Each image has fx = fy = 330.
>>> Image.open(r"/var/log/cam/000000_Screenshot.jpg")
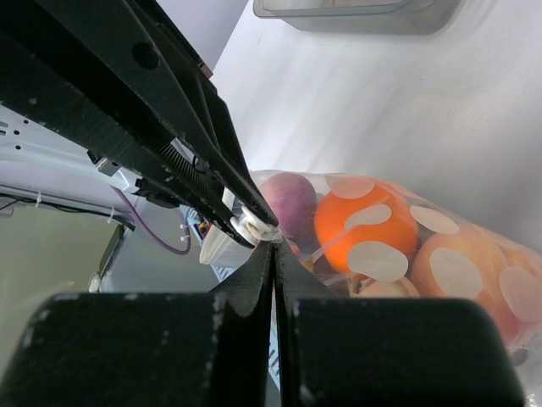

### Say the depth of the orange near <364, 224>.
Approximately 0.198 m.

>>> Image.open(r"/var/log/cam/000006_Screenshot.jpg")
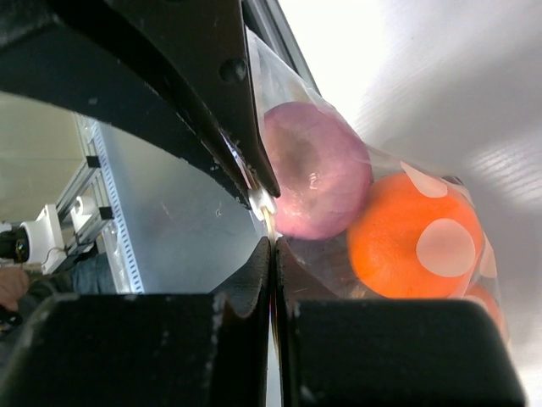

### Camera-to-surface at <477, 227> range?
0.185 m.

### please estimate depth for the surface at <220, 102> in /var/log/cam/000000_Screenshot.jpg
Roughly 0.179 m.

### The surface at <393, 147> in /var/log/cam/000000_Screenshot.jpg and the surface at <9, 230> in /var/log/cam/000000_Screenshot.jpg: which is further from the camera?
Probably the surface at <9, 230> in /var/log/cam/000000_Screenshot.jpg.

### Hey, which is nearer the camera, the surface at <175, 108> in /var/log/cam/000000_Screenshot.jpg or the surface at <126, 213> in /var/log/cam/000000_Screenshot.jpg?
The surface at <175, 108> in /var/log/cam/000000_Screenshot.jpg is the nearer one.

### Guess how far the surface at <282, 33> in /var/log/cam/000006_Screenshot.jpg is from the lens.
Looks like 0.383 m.

